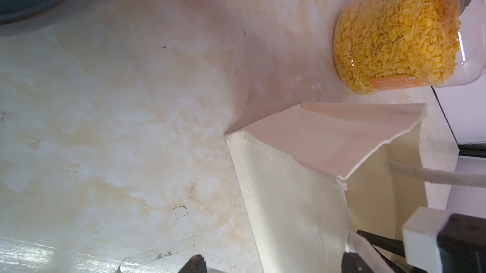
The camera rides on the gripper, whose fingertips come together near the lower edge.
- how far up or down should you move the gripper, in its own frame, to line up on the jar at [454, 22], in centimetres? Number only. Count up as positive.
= 9.7
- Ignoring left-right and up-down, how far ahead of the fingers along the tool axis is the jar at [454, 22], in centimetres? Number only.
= 19.8
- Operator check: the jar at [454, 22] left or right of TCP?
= right
